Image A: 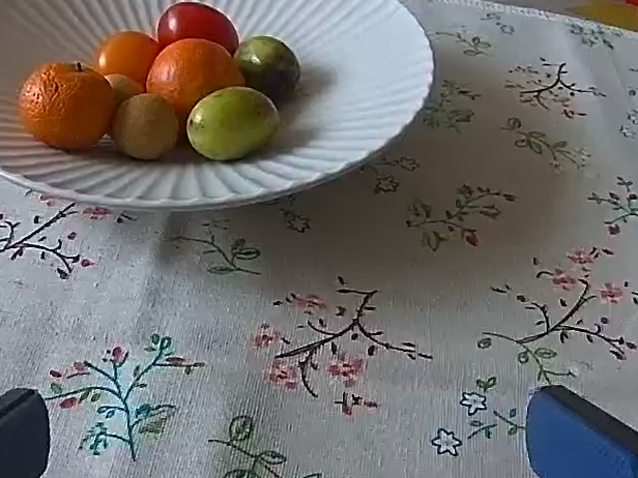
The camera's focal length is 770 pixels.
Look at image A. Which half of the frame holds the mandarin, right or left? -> left
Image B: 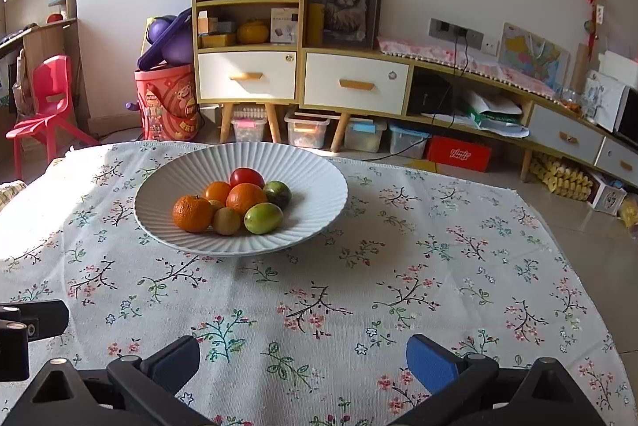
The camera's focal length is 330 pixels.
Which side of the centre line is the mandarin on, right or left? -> left
